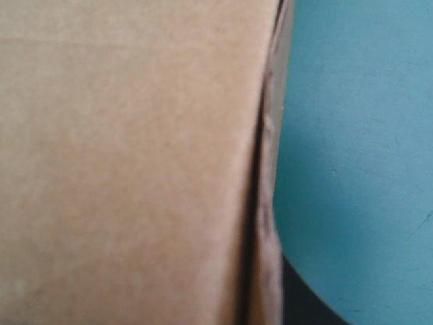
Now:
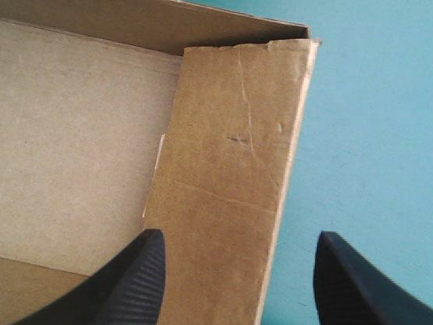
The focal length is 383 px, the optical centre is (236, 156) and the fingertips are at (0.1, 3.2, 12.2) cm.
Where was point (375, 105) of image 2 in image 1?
out of view
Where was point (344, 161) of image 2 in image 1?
[404, 73]
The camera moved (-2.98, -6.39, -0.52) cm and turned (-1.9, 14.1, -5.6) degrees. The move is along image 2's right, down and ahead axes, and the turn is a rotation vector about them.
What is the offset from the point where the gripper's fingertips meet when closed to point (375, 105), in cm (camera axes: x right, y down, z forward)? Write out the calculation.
In image 1: out of view, so can't triangulate
Depth ≈ 30.0 cm
Right of the camera = (x − centre x) × depth / focal length = (375 − 236) × 30.0 / 383 = 10.9 cm
Down from the camera = (y − centre y) × depth / focal length = (105 − 156) × 30.0 / 383 = -4.0 cm
From the fingertips = (right, down, depth) − fingertips = (10.9, -4.0, 30.0) − (0.1, 3.2, 12.2) = (10.8, -7.2, 17.8) cm
Between the fingers? no
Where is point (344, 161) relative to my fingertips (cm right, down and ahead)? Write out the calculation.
In image 1: (404, 73)
Lens distortion: small
Without the rotation = (404, 73) rotated by (1.9, -14.1, 5.6) degrees = (309, 78)
Disparity in y = 78 − 161 = -83 px
Pixels from centre = 78 − 156 = -78 px
Depth = (focal length × move down − pixels from centre × move ahead) / disparity = (383 × (-6.39) − (-78) × (-0.52)) / (-83) = (-2447.37 − 40.56) / (-83) = -2487.93 / (-83) = 30.0 cm
Right of the camera = (x − centre x) × depth / focal length = (344 − 236) × 30.0 / 383 = 8.5 cm
Down from the camera = (y − centre y) × depth / focal length = (161 − 156) × 30.0 / 383 = 0.4 cm
From the fingertips = (right, down, depth) − fingertips = (8.5, 0.4, 30.0) − (0.1, 3.2, 12.2) = (8.4, -2.8, 17.8) cm
Between the fingers? no
